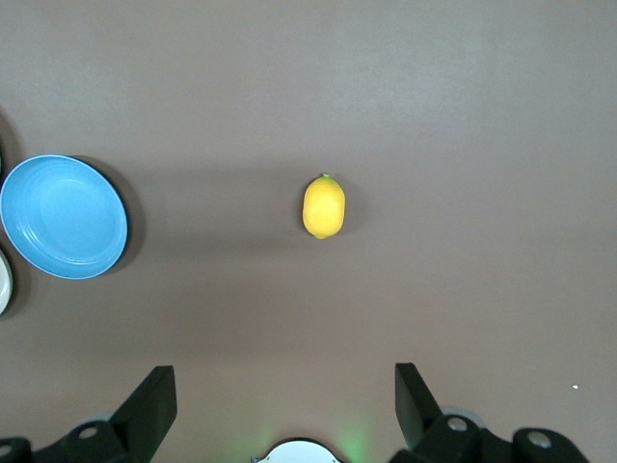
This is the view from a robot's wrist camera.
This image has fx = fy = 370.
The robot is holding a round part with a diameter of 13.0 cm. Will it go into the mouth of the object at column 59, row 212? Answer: Yes
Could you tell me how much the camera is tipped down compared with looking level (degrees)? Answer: 73
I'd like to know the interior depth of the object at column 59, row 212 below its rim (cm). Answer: 1.6
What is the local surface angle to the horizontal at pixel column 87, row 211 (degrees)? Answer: 2
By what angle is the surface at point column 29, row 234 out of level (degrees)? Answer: 19
